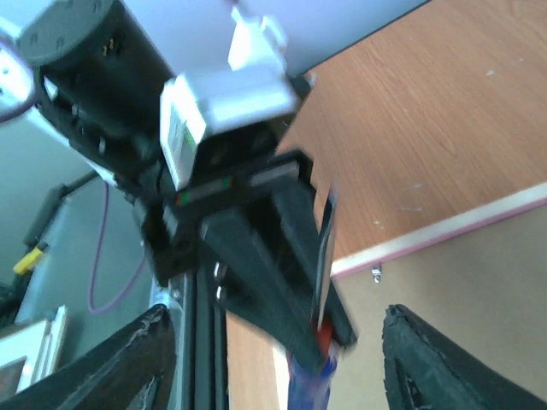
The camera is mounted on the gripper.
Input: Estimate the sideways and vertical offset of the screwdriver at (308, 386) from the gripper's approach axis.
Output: Right 1.3cm / down 6.0cm.
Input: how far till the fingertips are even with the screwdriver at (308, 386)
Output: 1.8cm.
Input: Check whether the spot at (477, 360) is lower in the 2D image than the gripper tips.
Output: Yes.
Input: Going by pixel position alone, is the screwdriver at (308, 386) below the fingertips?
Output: Yes.
